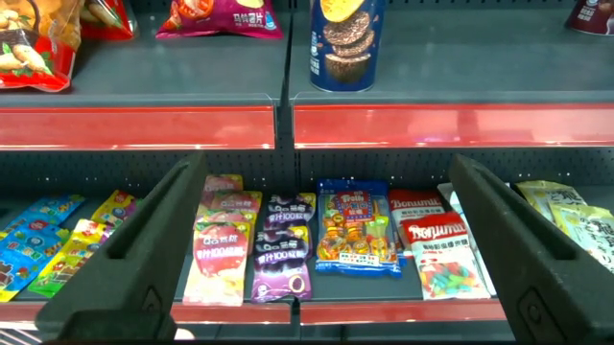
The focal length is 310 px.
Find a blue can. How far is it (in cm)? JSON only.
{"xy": [346, 20], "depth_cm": 25.0}
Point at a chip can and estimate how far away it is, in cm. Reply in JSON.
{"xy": [591, 17], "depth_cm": 41.4}
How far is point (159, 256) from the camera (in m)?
0.082
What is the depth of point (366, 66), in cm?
27.6
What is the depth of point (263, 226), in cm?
66.7
